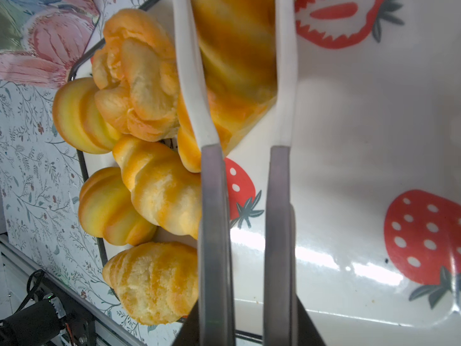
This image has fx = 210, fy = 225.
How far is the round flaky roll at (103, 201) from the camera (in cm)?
19.4
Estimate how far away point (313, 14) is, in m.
0.128
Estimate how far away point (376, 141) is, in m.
0.122
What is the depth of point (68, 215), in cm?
32.7
